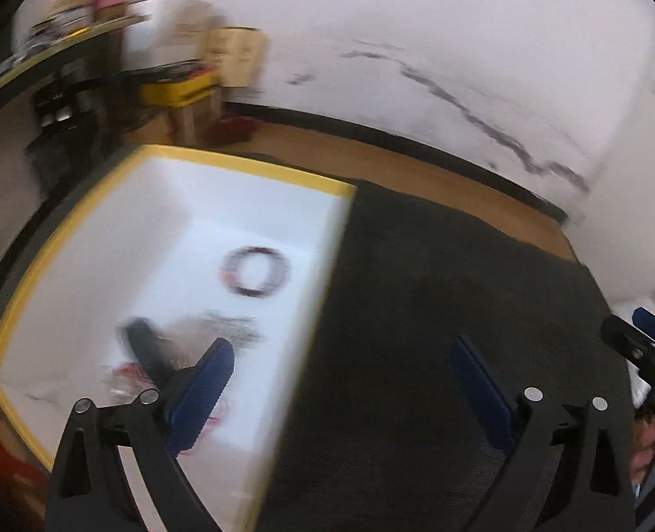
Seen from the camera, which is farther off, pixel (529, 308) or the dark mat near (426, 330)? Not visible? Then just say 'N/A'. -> I'd go with pixel (529, 308).
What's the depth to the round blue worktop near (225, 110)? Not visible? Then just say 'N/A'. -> N/A
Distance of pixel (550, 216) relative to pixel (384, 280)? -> Around 195.9 cm.
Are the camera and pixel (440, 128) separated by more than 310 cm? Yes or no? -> No.
